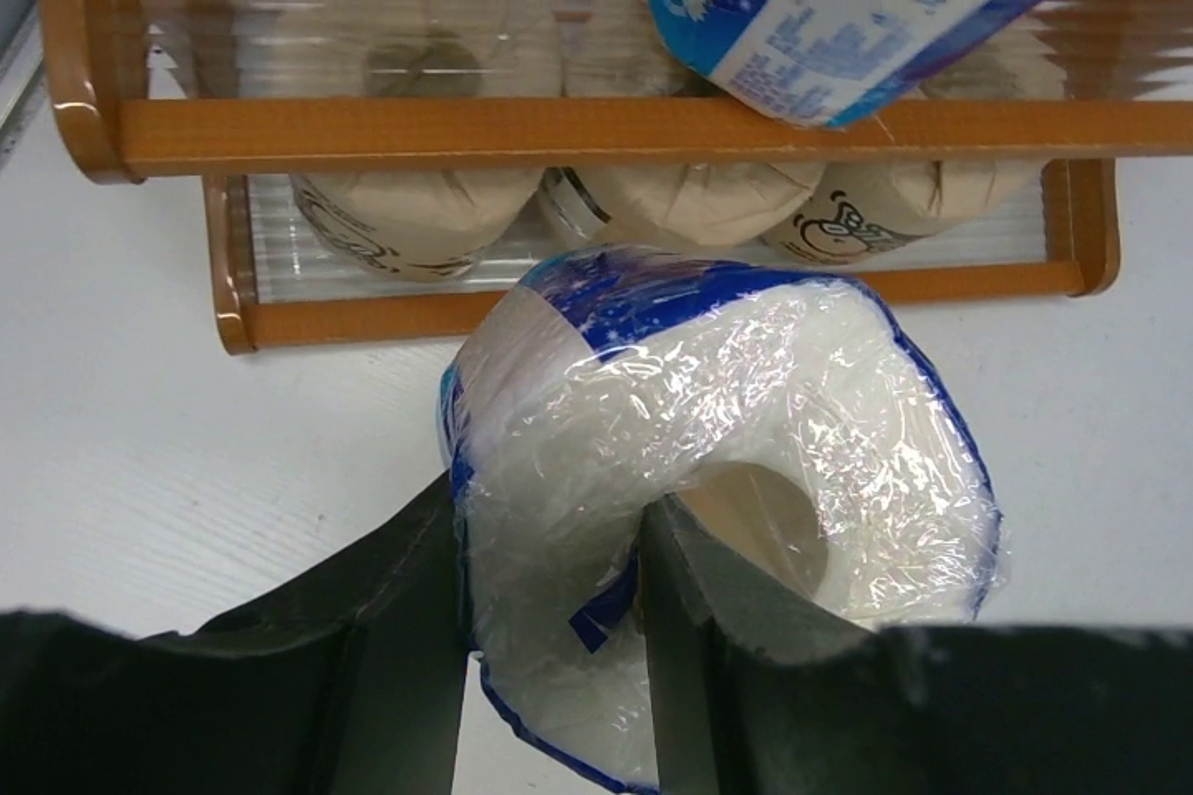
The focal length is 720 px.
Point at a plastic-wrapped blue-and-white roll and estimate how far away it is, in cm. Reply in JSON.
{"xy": [721, 381], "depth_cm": 12.3}
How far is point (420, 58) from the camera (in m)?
0.237
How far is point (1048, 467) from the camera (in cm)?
45.2
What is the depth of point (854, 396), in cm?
12.9
